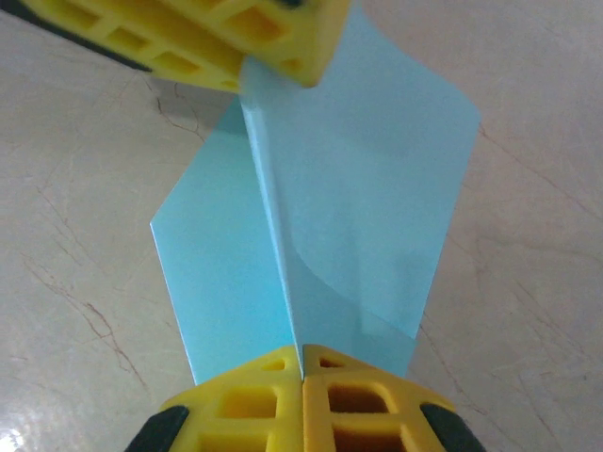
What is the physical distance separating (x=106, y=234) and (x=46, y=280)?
0.02 m

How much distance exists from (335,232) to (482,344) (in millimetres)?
63

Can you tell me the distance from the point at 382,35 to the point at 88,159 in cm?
13.6

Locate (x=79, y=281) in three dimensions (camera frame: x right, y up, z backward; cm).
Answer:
(-7.0, -1.7, -11.8)

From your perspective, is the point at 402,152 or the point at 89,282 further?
the point at 402,152

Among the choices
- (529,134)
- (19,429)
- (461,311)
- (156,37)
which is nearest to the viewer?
(156,37)

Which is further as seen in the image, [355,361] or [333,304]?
[333,304]

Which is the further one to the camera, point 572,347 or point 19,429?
point 572,347

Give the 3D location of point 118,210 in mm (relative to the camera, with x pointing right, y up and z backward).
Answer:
(-62, 6, -127)

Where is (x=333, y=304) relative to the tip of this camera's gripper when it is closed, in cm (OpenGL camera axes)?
(1.0, 0.9, -3.0)

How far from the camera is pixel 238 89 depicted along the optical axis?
0.10 meters

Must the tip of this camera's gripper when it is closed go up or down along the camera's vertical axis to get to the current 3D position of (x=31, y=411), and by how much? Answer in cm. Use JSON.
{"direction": "down", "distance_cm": 1.7}

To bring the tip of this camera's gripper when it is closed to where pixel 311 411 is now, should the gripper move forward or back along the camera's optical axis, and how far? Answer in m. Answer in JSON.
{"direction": "back", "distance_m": 0.031}

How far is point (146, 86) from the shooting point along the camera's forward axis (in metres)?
0.15

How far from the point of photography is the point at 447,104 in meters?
0.16

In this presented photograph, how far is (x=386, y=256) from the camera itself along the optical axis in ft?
0.43

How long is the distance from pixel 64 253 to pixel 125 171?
0.03 meters

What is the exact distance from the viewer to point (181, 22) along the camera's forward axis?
0.07m

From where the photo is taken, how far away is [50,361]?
0.11 metres

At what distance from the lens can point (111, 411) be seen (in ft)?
0.35

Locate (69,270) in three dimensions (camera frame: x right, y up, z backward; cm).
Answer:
(-7.4, -1.4, -11.9)

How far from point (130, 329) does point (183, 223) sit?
3.8 centimetres

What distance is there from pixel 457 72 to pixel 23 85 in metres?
0.18

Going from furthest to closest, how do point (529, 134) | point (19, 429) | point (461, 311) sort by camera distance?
1. point (529, 134)
2. point (461, 311)
3. point (19, 429)

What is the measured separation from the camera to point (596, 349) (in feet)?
0.43

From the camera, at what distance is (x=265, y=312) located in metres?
0.12

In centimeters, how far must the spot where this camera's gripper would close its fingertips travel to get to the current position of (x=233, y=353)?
3.2
